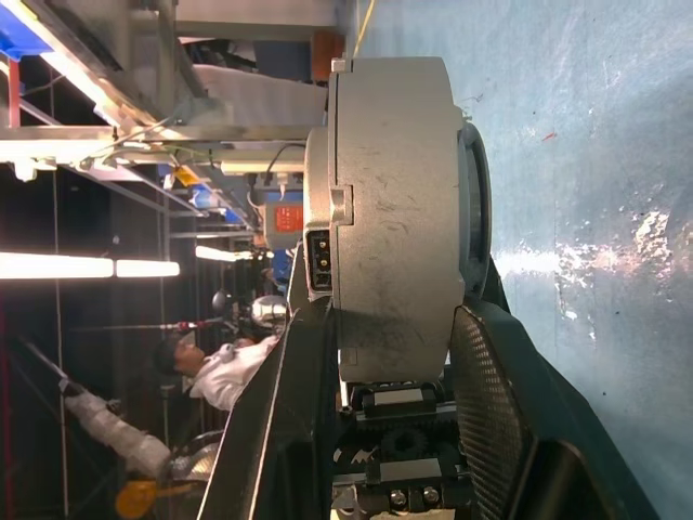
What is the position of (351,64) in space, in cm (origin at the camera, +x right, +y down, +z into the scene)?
(0.3, -4.6, 10.1)

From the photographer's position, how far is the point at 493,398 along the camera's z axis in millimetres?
70

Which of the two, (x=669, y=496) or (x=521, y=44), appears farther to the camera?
(x=521, y=44)

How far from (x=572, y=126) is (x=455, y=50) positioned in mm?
172

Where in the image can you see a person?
(218, 368)

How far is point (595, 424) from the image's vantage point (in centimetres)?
6.2

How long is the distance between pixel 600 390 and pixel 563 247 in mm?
66

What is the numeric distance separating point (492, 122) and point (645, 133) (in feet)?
0.42

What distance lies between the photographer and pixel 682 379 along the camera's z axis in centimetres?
14.3

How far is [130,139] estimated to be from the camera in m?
0.84

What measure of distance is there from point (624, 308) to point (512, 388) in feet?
0.44

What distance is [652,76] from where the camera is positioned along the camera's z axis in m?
0.15

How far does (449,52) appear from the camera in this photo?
34.6 cm

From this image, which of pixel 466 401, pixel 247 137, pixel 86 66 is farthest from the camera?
pixel 247 137

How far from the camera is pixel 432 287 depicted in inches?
3.45

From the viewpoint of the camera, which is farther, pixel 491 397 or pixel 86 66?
pixel 86 66

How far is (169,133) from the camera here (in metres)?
0.85

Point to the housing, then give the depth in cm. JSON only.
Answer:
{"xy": [390, 218], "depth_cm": 8.7}

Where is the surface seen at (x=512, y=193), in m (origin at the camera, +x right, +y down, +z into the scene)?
(0.101, -0.039, 0.250)
